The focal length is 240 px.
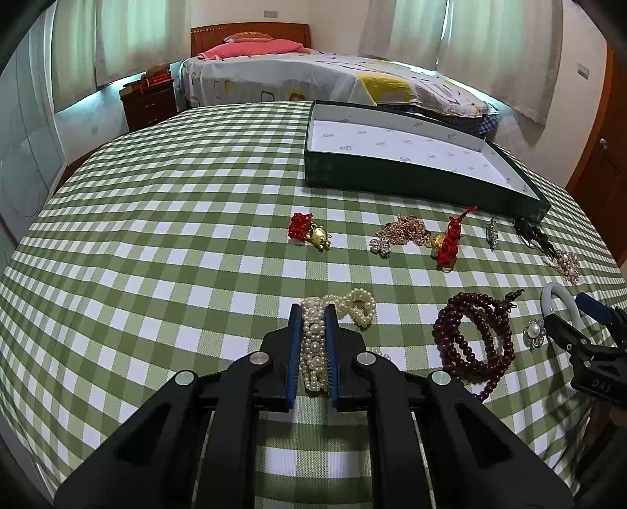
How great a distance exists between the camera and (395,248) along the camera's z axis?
174 millimetres

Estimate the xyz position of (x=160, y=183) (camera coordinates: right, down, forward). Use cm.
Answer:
(-16.8, -7.5, 21.8)

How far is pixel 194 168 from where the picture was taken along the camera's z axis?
9.38 inches

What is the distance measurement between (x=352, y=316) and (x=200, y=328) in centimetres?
8.8

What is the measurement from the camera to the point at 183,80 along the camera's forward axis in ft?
4.698

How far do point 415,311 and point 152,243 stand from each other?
0.199m

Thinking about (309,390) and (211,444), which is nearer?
(211,444)

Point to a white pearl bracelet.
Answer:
[314, 345]

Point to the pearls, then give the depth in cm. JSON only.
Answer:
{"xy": [359, 309], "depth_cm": 13.7}

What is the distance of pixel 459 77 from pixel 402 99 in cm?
126.4

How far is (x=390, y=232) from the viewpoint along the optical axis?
18.1cm

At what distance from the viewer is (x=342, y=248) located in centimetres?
17.1

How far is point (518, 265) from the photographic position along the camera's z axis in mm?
172

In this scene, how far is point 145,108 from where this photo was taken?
1313mm

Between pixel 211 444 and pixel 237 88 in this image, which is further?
pixel 237 88

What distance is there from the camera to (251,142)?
283 mm

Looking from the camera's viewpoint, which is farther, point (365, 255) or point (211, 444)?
point (365, 255)

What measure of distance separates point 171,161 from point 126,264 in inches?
6.59

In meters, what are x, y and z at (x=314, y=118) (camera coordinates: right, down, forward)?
(0.000, -0.207, 0.331)
